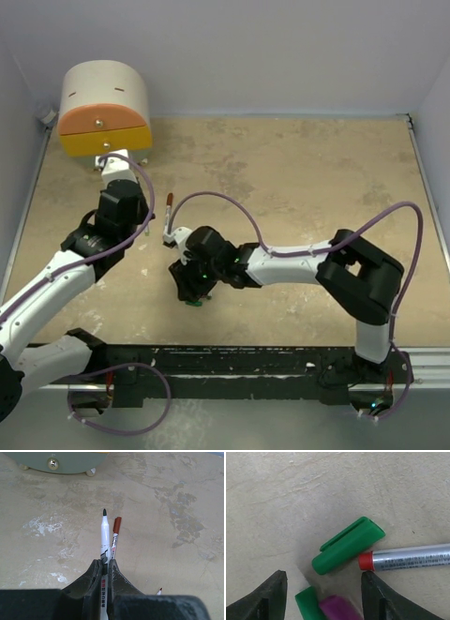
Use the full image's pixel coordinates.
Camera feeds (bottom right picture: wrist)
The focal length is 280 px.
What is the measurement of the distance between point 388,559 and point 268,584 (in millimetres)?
61

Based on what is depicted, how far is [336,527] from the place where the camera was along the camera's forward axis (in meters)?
0.153

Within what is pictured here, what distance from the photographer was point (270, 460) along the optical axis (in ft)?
0.518

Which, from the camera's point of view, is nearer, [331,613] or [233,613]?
[233,613]

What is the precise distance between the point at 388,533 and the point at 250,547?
8.5 cm

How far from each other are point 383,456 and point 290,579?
88mm

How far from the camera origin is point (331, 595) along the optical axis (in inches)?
6.32

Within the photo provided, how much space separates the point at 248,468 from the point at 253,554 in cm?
5.2

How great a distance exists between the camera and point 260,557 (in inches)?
6.72

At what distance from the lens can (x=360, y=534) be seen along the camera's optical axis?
144 millimetres

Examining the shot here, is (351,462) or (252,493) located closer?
(351,462)

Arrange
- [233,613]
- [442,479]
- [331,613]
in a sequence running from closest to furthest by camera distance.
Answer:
[233,613] → [442,479] → [331,613]

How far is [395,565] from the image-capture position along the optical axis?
143mm

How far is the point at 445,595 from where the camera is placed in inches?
5.57

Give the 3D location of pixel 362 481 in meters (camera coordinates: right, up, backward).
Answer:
(0.012, 0.028, -0.145)

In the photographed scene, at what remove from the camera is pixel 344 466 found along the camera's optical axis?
146 mm

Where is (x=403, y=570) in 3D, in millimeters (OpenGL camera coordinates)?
(34, -18, -146)

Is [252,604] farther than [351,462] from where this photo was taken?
No

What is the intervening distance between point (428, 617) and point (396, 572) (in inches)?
2.47

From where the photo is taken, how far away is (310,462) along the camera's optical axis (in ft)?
0.496

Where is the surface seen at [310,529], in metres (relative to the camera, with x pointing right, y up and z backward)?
(-0.016, 0.004, -0.158)

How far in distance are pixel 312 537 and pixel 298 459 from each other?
43 mm

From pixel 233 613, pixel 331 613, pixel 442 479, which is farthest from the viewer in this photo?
pixel 331 613
